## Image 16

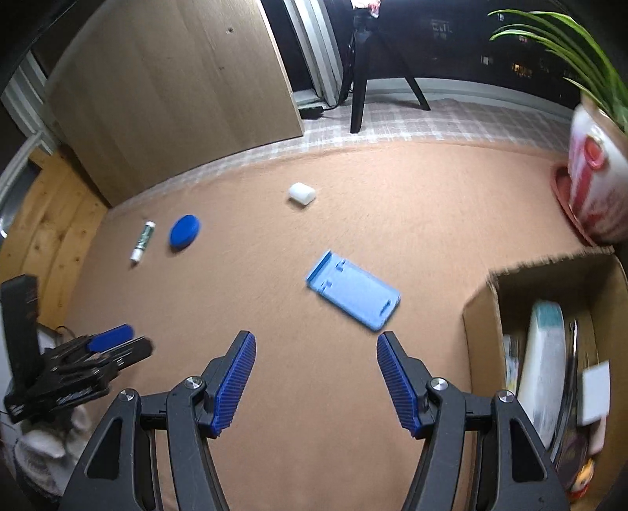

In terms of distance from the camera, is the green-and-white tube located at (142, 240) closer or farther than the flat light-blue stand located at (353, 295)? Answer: farther
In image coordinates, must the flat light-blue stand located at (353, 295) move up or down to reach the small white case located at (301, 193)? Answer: up
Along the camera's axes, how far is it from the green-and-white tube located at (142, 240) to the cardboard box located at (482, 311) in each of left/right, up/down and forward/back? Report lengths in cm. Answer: right 38.0, down 7.5, back 19.2
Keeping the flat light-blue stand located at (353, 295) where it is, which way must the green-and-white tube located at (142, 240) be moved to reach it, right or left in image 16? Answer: right
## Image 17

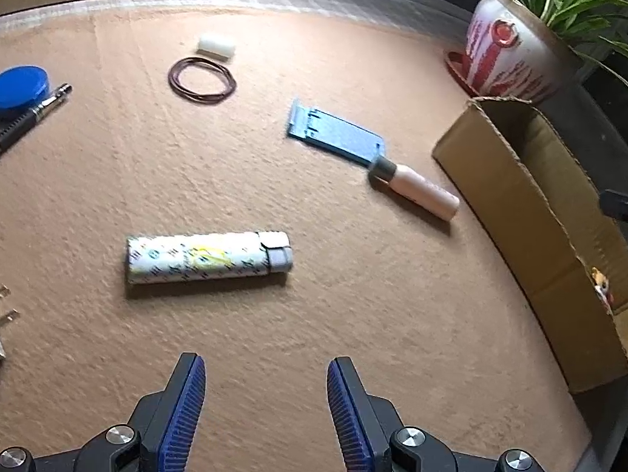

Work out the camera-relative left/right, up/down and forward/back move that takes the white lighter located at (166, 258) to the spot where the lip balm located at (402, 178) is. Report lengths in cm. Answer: right 13.9, up 5.6, forward 7.3
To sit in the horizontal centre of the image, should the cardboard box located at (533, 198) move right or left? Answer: left
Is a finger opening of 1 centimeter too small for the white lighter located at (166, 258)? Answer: yes
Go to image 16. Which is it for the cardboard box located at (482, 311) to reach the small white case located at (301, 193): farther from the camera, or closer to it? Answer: farther
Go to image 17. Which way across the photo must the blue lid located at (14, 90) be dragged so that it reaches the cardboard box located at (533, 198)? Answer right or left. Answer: right
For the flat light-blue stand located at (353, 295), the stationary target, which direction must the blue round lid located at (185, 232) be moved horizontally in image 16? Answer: right
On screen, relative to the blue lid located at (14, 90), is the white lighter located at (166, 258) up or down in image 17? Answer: down
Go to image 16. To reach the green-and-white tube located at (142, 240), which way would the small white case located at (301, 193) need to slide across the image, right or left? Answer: left
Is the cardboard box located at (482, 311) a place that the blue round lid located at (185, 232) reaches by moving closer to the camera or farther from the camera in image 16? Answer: closer
